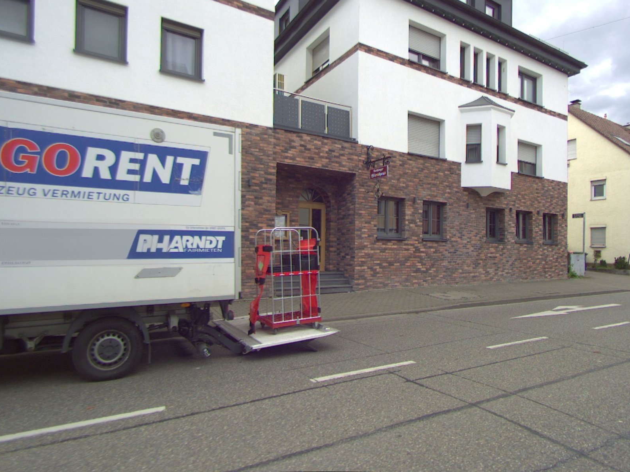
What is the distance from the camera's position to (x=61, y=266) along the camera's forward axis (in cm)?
415

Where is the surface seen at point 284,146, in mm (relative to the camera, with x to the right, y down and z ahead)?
(-799, -2292, 10345)

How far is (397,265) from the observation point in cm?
1236

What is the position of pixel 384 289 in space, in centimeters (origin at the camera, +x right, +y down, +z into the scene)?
(205, 150, 1132)

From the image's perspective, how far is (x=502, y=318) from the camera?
7.91m

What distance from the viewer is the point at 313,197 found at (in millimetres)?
12384

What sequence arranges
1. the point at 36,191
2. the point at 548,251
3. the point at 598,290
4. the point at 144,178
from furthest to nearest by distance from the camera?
the point at 548,251
the point at 598,290
the point at 144,178
the point at 36,191

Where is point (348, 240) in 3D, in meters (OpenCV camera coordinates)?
(1.02, 0.14, 11.59)

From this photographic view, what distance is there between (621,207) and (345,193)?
62.8ft

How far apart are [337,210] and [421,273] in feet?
11.5

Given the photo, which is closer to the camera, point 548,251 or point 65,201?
point 65,201

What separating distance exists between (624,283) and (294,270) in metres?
15.7

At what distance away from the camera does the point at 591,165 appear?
22.8 meters

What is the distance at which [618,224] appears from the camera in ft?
70.7

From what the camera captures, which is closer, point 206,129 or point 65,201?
point 65,201

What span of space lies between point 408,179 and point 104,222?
32.8ft

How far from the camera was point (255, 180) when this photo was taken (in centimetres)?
998

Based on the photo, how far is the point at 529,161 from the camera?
16614mm

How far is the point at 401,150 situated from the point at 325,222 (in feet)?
11.0

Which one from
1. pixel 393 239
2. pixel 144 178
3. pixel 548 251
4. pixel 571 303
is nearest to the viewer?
pixel 144 178

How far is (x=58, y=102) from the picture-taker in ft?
13.7

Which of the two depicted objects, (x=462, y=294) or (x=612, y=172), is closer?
(x=462, y=294)

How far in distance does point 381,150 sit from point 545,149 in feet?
30.4
